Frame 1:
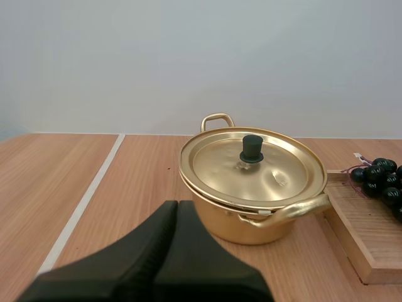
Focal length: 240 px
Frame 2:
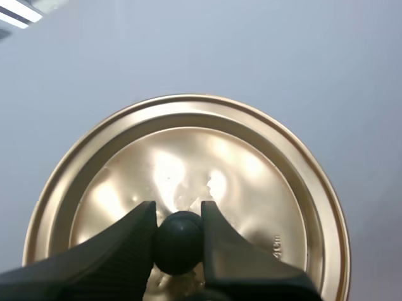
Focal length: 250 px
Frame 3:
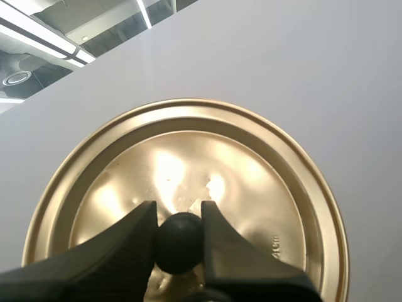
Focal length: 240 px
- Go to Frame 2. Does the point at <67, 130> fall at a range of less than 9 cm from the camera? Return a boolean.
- False
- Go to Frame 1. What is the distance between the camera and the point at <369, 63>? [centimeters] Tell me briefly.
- Approximately 43.0 cm.
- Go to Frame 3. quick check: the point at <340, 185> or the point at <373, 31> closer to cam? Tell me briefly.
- Pretty sure it's the point at <340, 185>.
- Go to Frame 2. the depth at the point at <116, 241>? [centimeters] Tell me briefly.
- It's roughly 8.0 cm from the lens.
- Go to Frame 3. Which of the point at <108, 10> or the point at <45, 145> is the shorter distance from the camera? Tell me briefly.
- That would be the point at <45, 145>.
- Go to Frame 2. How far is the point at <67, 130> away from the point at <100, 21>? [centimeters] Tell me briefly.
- ~10.3 cm
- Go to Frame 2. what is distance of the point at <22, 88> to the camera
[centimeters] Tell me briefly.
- About 20.5 cm.
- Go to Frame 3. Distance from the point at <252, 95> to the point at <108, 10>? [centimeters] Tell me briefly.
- 57.6 cm
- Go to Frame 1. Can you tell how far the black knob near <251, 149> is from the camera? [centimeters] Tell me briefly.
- Its depth is about 27.5 cm.
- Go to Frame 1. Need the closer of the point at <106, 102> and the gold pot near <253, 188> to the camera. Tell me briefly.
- Going with the gold pot near <253, 188>.
